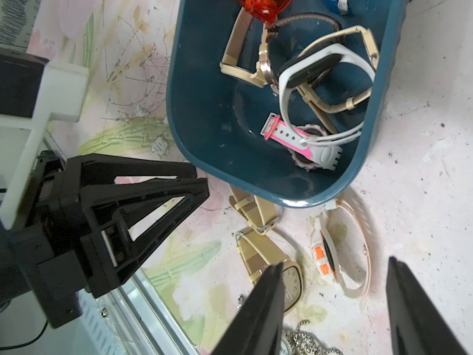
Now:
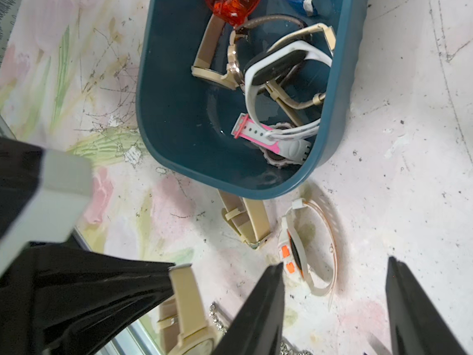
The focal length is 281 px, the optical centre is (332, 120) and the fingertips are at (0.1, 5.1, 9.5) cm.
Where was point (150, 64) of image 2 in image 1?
[180, 58]
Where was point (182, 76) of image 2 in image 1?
[209, 72]
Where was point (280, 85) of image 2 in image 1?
[311, 86]
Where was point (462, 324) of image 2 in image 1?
out of view
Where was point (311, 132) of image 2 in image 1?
[346, 140]
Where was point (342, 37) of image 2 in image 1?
[388, 49]
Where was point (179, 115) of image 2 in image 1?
[208, 111]
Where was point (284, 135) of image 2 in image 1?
[318, 142]
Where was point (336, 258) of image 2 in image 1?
[369, 261]
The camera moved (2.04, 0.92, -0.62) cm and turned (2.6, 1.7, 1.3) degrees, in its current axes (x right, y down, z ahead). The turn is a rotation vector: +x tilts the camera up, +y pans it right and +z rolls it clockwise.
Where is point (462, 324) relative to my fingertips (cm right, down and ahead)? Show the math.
In image 1: out of view, so can't triangulate
Depth ≈ 18.2 cm
Right of the camera ≈ 8.5 cm
Down from the camera ≈ 12.4 cm
From the fingertips = (right, down, depth) - fingertips = (8.5, 12.4, 18.2) - (0.1, 5.1, 9.5) = (8.4, 7.3, 8.7) cm
Between the fingers? no
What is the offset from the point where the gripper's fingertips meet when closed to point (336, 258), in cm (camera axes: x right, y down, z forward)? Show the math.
In image 1: (369, 261)
Lens distortion: small
Corrected for the turn = (369, 261) rotated by (-2.6, -1.7, -1.3) degrees = (365, 276)
Shift in x = 365 - 336 = 29 px
Pixels from centre = 365 - 332 = 33 px
Depth = (focal length · move right - pixels from centre · move ahead) / shift = (281 · 2.04 - 33 · (-0.62)) / 29 = (573.24 - (-20.46)) / 29 = 593.7 / 29 = 20.5 cm
Right of the camera ≈ 0.3 cm
Down from the camera ≈ 9.4 cm
From the fingertips = (right, down, depth) - fingertips = (0.3, 9.4, 20.5) - (0.1, 5.1, 9.5) = (0.2, 4.3, 11.0) cm
Between the fingers? no
